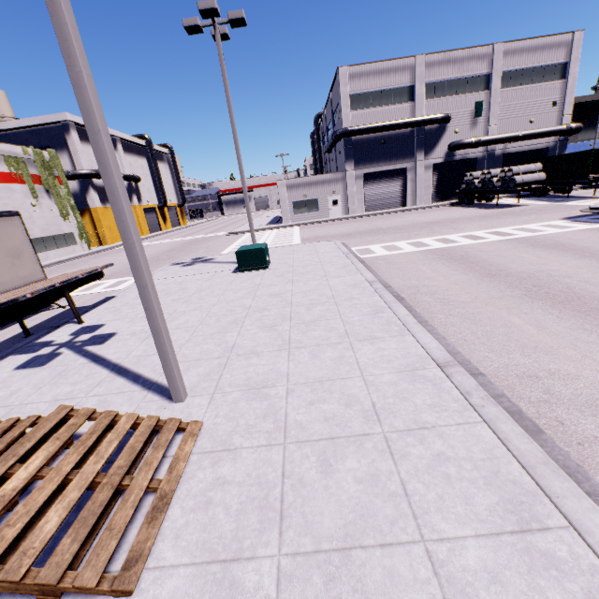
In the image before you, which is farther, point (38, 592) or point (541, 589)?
point (38, 592)

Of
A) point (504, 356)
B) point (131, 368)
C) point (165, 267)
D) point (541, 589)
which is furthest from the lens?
point (165, 267)

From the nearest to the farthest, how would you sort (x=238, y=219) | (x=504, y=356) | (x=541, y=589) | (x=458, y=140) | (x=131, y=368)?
1. (x=541, y=589)
2. (x=504, y=356)
3. (x=131, y=368)
4. (x=458, y=140)
5. (x=238, y=219)

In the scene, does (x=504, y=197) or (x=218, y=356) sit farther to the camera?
(x=504, y=197)

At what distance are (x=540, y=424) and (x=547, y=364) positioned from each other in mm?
1613

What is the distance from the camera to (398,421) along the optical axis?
389cm

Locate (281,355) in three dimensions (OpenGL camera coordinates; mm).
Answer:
(-362, -1105, -5945)

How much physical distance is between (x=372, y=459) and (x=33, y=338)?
1021 centimetres

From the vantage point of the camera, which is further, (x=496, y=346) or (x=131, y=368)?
(x=131, y=368)

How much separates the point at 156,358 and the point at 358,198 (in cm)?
3345

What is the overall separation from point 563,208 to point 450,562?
26586 mm

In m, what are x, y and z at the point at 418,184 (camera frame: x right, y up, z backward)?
(13.90, 13.35, -34.88)

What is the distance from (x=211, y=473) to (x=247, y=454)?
45 cm

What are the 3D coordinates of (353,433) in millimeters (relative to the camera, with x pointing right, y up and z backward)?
(683, -1704, -3799)

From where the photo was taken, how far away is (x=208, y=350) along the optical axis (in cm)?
657

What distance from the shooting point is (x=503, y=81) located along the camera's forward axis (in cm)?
3195

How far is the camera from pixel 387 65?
31.3 meters

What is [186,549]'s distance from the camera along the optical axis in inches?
108

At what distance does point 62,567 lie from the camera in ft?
8.18

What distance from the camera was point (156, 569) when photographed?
2633 mm

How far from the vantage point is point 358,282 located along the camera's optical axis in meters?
9.87

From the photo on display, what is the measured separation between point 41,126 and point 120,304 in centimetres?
4147

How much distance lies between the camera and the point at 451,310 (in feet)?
24.7
